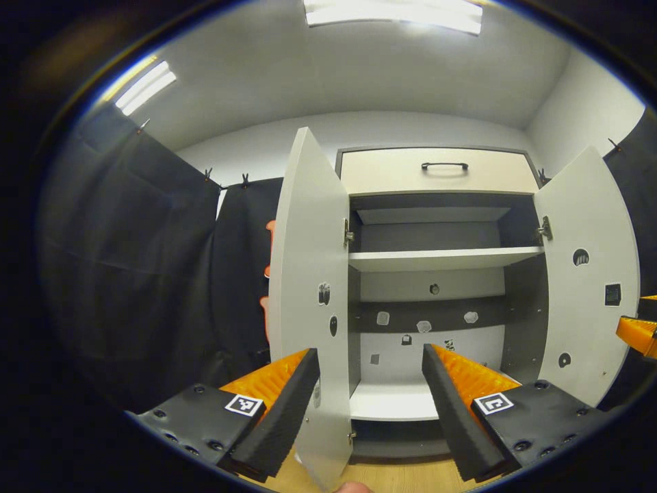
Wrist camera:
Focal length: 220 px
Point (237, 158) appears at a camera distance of 114.6cm.
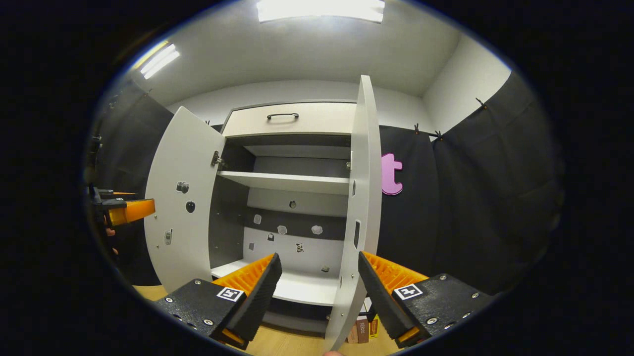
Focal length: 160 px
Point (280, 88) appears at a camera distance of 176.6cm.
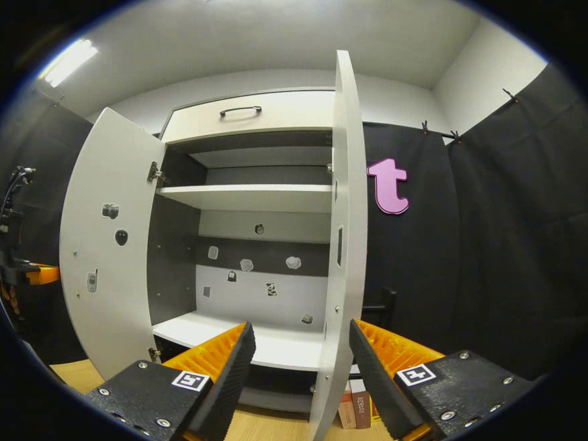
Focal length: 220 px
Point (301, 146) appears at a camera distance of 55.6cm.
